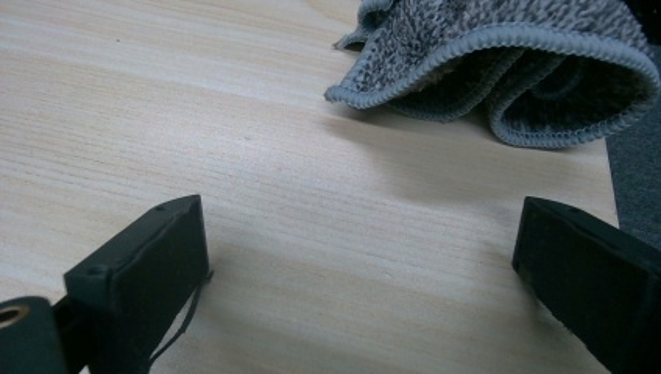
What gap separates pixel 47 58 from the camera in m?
0.138

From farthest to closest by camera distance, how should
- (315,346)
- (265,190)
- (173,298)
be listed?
(265,190)
(315,346)
(173,298)

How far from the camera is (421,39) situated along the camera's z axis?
104mm

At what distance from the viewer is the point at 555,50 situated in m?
0.080

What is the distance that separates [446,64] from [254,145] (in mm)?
66

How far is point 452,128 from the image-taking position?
0.121 m

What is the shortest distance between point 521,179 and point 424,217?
36 millimetres

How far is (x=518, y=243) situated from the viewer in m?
0.091

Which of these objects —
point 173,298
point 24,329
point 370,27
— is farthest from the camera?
point 370,27

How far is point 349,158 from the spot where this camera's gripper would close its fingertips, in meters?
0.016

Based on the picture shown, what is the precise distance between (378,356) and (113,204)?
0.300ft

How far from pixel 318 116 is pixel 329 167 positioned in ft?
0.073

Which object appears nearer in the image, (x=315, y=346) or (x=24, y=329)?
(x=24, y=329)

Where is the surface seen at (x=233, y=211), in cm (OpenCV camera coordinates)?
(-3.0, 0.8, 10.6)

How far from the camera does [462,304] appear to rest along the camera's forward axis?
0.303 ft

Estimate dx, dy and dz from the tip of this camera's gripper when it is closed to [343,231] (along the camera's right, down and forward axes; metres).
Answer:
(-0.005, 0.007, -0.010)

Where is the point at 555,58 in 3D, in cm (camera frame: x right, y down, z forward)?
(6.4, -3.6, 9.5)

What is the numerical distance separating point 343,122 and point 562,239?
76 millimetres

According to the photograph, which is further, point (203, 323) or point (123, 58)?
point (123, 58)

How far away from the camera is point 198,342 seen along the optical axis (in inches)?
3.46

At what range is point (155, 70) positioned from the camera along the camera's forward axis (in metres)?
0.135

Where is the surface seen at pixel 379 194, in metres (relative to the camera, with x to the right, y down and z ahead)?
(0.016, 0.002, 0.108)

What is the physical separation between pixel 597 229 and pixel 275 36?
13.0 centimetres

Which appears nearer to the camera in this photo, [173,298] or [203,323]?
[173,298]

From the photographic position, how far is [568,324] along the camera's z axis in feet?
0.231

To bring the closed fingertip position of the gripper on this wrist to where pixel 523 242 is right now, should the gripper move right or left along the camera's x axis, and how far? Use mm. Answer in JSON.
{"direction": "right", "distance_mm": 39}

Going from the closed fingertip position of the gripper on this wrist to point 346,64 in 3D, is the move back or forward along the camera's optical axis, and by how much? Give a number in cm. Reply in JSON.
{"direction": "forward", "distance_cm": 2.3}
